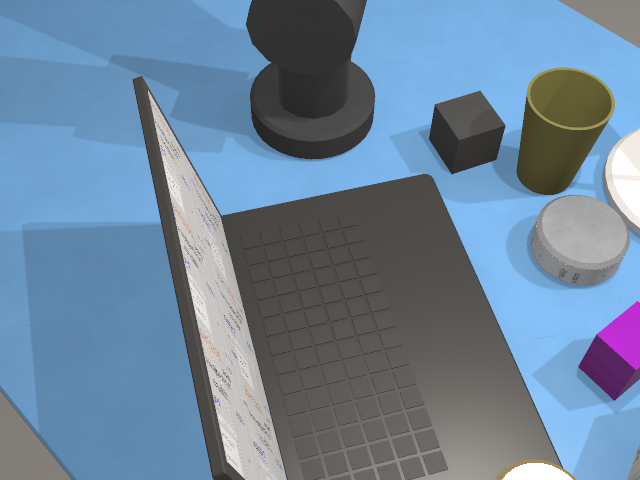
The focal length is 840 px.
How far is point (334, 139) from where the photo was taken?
0.84 meters

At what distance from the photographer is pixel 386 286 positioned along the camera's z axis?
30.00 inches

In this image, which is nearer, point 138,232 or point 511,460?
point 511,460

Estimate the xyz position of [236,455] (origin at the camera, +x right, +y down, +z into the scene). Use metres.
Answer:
(-0.050, 0.129, 0.505)

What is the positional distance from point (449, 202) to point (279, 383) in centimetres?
25.9

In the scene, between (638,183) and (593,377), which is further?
(638,183)

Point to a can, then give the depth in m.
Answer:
(579, 240), 0.765 m

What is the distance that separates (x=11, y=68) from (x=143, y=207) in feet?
0.84

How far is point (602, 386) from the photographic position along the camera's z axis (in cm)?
71.6

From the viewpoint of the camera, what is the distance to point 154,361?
73.0 cm

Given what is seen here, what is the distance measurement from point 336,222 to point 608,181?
0.27 meters

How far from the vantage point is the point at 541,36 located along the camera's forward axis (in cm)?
97.6

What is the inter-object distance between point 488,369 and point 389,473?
0.416 ft

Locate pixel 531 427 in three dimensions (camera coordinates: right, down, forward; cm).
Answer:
(17.2, 15.2, 68.5)

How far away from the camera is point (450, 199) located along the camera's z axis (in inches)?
32.90

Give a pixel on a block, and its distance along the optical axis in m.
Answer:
[615, 354], 0.677 m

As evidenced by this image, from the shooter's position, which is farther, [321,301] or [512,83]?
[512,83]

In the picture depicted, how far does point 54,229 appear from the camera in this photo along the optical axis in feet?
2.66

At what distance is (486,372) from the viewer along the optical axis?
71.3cm
